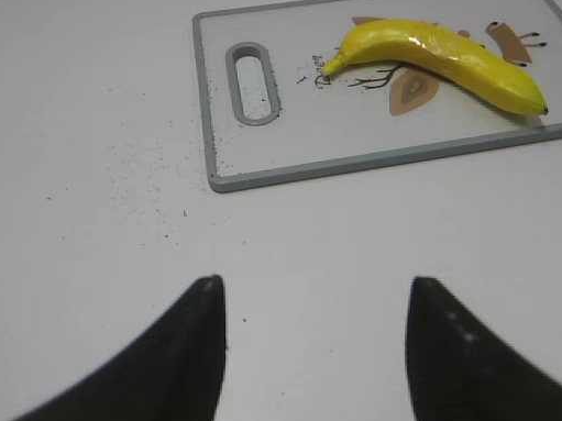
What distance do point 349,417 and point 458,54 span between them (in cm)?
29.7

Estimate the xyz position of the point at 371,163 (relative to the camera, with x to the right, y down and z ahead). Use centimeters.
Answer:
(7.1, -3.7, 41.9)

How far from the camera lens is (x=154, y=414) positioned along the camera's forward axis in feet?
0.239

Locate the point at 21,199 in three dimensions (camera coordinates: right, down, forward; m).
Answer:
(-0.202, -0.009, 0.434)

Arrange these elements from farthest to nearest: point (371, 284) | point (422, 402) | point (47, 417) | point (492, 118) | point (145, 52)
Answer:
point (145, 52) → point (492, 118) → point (371, 284) → point (422, 402) → point (47, 417)

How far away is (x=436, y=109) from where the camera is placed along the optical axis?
1.463ft

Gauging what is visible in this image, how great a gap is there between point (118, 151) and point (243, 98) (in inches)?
4.54

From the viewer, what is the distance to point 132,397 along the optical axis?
7.5 centimetres

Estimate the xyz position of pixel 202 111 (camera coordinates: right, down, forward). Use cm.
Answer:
(-6.8, -8.6, 46.9)

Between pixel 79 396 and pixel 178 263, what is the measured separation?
31.5cm

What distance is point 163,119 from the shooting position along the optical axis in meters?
0.474

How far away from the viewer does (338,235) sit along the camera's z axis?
389 millimetres

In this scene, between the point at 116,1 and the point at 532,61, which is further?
the point at 116,1

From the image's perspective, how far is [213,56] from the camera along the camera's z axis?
0.512 metres

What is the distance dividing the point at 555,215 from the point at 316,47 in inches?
10.25

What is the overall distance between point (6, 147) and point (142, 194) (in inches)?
5.40

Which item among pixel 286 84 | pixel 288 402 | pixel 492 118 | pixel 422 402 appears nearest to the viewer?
pixel 422 402

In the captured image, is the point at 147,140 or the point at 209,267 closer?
the point at 209,267

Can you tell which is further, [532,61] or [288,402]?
[532,61]

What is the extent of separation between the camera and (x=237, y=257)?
1.266 feet

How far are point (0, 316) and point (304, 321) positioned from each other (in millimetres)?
202

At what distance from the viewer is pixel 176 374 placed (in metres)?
0.084

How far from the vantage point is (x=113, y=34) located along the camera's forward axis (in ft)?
1.809
